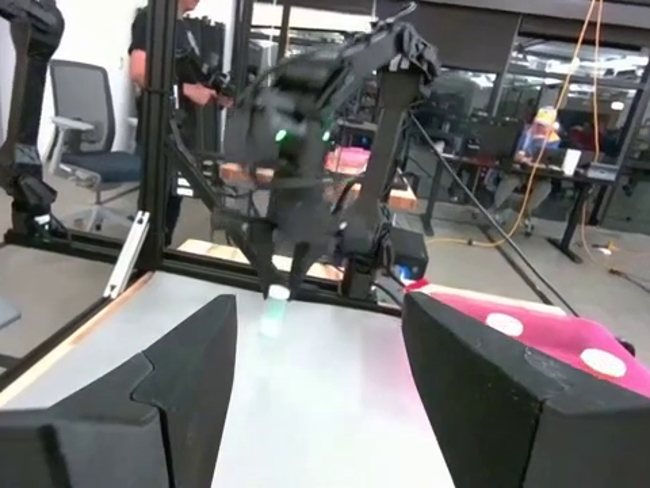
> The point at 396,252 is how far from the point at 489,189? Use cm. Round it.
The point at 396,252 lies at a distance from the point at 489,189 of about 323cm.
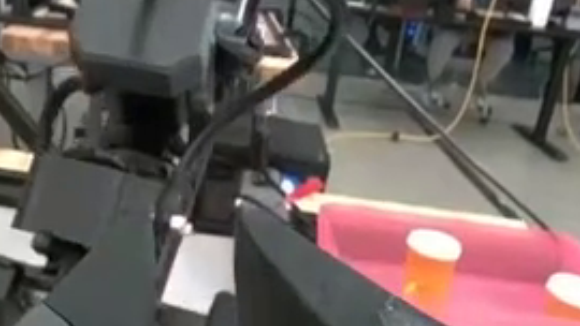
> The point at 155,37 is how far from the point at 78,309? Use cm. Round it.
The point at 155,37 lies at a distance from the point at 78,309 of about 16cm.
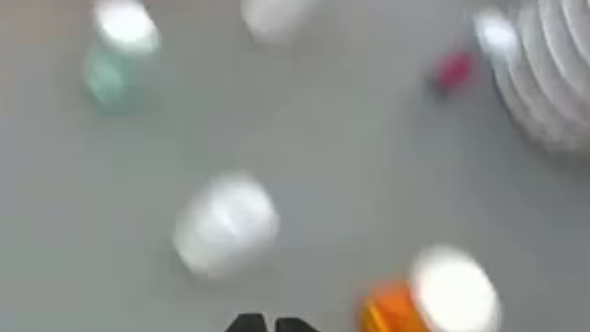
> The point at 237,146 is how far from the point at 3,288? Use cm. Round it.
The point at 237,146 lies at a distance from the point at 3,288 of about 15cm.
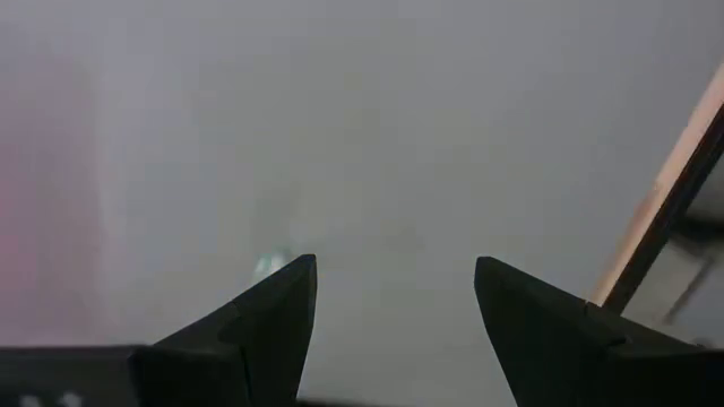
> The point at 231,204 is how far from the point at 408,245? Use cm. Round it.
The point at 231,204 lies at a distance from the point at 408,245 of about 12cm.
